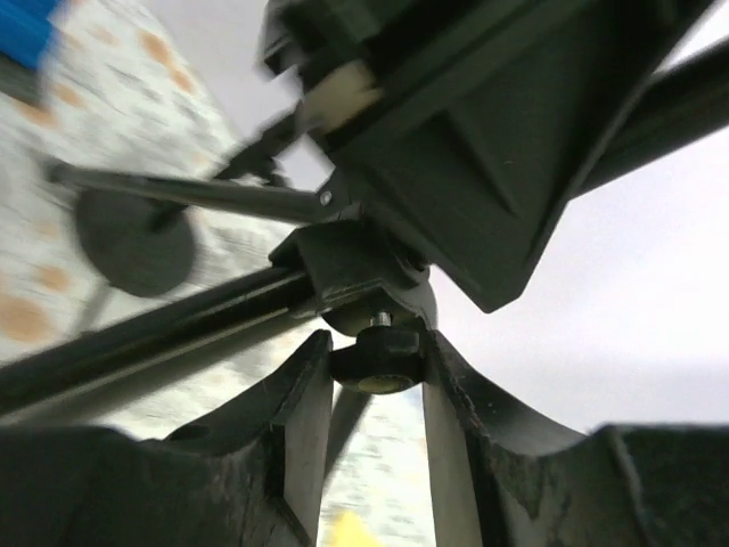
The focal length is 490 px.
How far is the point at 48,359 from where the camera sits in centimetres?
12.2

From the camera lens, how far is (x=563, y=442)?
0.216 feet

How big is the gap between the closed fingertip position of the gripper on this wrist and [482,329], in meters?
0.517

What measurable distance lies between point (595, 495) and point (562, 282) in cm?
59.2

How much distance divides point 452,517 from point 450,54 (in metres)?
0.074

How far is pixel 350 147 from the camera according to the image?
0.085 metres

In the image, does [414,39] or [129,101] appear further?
[129,101]

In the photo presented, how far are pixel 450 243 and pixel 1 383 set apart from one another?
0.113 meters

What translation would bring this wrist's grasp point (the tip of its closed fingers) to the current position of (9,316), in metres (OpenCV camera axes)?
(-0.225, 0.007, 0.161)

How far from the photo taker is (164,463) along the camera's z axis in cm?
4.1

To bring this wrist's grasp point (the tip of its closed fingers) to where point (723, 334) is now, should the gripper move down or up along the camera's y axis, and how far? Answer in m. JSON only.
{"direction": "down", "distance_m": 0.051}

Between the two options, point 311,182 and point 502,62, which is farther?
point 311,182

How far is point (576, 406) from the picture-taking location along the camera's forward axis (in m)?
0.652

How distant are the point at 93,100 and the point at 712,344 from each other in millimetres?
705

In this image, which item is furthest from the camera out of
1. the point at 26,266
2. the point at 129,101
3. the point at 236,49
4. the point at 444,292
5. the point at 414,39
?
the point at 444,292

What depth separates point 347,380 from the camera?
0.433 feet

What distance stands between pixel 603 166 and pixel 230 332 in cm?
10.3

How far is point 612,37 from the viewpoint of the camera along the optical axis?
91 millimetres

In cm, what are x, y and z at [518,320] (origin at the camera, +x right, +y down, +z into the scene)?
(19.7, 6.0, 62.1)

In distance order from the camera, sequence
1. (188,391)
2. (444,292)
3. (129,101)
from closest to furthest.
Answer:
1. (188,391)
2. (129,101)
3. (444,292)

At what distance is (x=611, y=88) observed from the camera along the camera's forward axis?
9.6 cm

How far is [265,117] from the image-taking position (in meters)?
0.597

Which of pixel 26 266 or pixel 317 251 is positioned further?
pixel 26 266

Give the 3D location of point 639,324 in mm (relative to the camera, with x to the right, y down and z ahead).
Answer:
(331, 61, 579)

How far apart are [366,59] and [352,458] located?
0.518m

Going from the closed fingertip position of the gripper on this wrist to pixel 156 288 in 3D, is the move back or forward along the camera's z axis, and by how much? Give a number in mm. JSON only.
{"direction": "forward", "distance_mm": 256}

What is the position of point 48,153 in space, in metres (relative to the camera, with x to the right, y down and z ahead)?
(-0.241, -0.092, 0.381)
